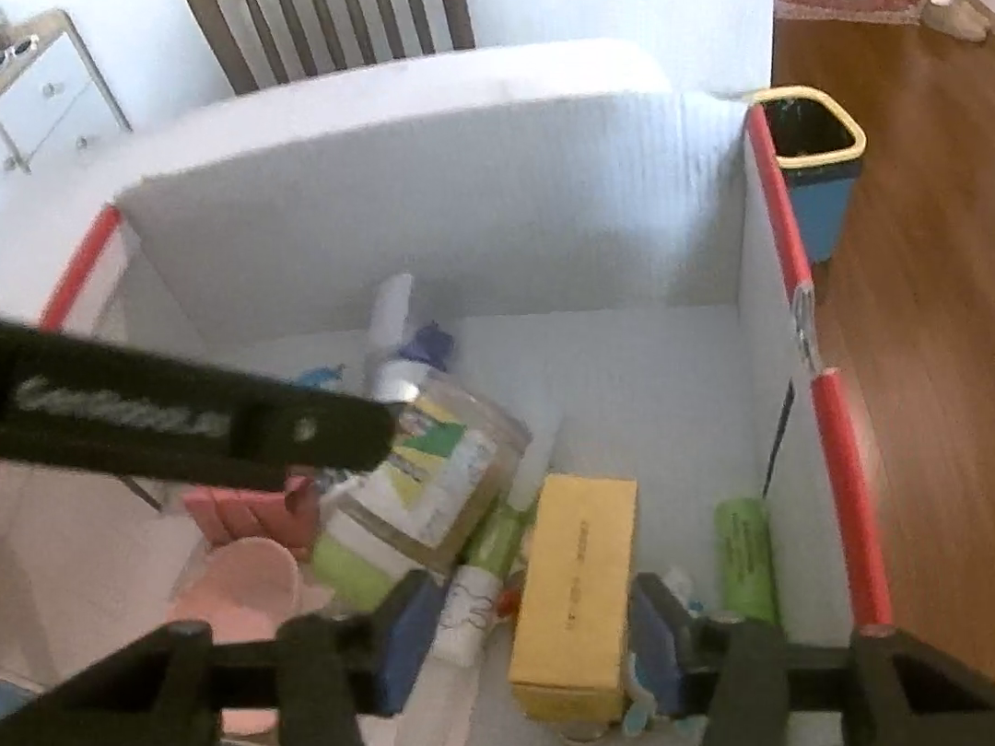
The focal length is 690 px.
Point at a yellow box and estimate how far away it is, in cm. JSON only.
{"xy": [579, 591], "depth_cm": 18.8}
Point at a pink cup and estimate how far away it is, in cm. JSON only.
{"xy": [242, 591], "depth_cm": 25.0}
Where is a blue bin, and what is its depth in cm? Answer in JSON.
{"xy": [813, 168], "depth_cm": 102.9}
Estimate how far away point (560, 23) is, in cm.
103.5
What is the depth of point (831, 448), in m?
0.147
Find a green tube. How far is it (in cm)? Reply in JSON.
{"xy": [746, 559], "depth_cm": 22.4}
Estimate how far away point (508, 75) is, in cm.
44.0
